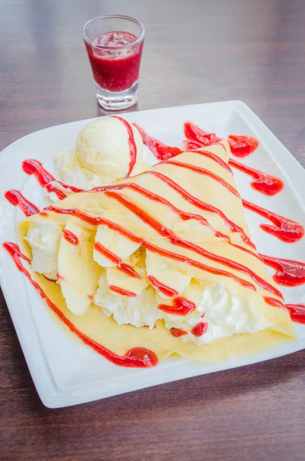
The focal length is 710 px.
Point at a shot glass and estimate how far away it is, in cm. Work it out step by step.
Position in the image: (114, 58)
Edges: (112, 14), (118, 109)
Span in pixels = sqrt((118 - 112)^2 + (109 - 14)^2) = 95 px
True span: about 7.5 cm
Distance = focal length * true span / span in pixels = 710 * 7.5 / 95 = 56.1 cm
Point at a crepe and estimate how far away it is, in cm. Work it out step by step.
Position in the image: (163, 263)
Edges: (22, 221), (283, 302)
Span in pixels = sqrt((283 - 22)^2 + (302 - 221)^2) = 273 px
True span: about 16.2 cm
Distance = focal length * true span / span in pixels = 710 * 16.2 / 273 = 42.1 cm
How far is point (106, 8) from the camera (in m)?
0.72
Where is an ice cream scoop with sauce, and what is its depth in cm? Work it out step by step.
Position in the image: (104, 154)
Edges: (56, 174), (141, 139)
Span in pixels = sqrt((141 - 56)^2 + (174 - 139)^2) = 92 px
True span: about 6.5 cm
Distance = focal length * true span / span in pixels = 710 * 6.5 / 92 = 50.2 cm
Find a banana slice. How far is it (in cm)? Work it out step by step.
Position in the image: (77, 269)
Edges: (75, 225), (79, 314)
Span in pixels = sqrt((79 - 75)^2 + (314 - 225)^2) = 89 px
True span: about 5.4 cm
Distance = focal length * true span / span in pixels = 710 * 5.4 / 89 = 43.1 cm
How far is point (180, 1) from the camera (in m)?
0.74
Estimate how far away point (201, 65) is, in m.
0.65
